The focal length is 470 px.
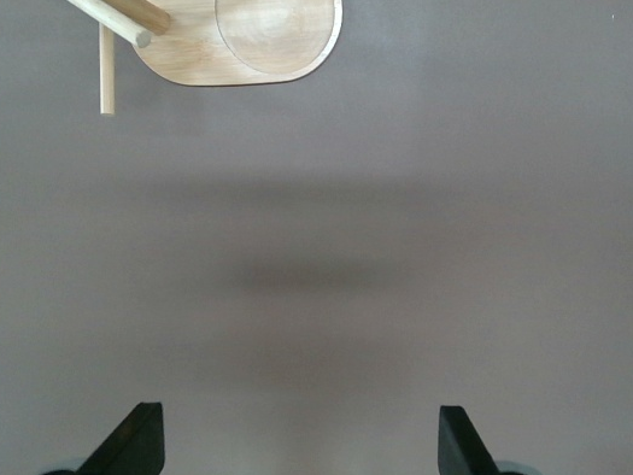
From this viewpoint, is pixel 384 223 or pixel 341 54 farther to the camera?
pixel 384 223

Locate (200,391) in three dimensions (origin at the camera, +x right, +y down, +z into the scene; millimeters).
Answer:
(-148, 197, 605)

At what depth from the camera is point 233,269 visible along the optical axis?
555 mm

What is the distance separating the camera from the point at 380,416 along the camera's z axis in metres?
0.62

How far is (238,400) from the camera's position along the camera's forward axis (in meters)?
0.61

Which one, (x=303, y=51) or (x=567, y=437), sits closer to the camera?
(x=303, y=51)

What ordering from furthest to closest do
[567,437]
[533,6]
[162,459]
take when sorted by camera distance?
[567,437]
[533,6]
[162,459]

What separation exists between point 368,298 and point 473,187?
17.9 cm

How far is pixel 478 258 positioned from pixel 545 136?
0.515 feet

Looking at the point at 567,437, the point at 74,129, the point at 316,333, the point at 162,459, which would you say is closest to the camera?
the point at 162,459

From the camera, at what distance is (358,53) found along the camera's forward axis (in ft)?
1.59

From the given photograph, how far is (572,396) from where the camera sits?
2.007 feet

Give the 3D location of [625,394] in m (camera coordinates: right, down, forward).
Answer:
(0.417, 0.212, 0.612)

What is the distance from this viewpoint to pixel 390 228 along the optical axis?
540mm

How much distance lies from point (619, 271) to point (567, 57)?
267mm

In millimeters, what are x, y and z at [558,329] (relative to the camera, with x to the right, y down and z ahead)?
(308, 117, 581)

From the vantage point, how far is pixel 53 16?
474mm

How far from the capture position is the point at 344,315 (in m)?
0.57

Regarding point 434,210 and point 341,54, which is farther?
point 434,210

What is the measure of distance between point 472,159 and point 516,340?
243mm

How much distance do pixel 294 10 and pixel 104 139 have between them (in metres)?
0.24

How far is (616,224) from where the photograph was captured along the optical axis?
0.54m

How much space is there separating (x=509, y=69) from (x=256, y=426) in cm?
53.3
